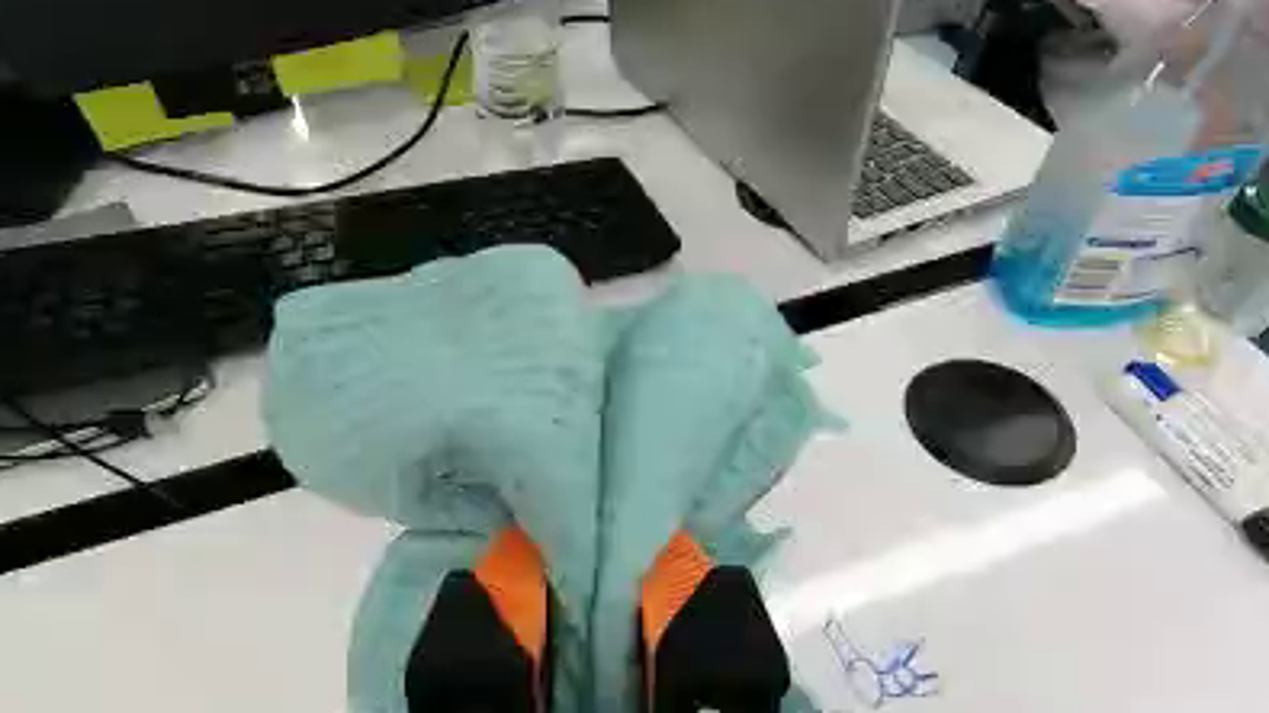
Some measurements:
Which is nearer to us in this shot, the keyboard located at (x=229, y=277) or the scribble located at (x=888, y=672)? scribble
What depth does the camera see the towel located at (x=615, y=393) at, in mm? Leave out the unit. 149
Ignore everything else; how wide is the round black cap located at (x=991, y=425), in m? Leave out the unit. 0.091
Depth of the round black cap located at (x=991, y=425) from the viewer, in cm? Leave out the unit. 42.2
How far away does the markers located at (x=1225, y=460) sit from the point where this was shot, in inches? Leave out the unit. 15.2
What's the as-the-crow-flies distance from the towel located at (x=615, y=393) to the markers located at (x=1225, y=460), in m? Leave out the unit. 0.398
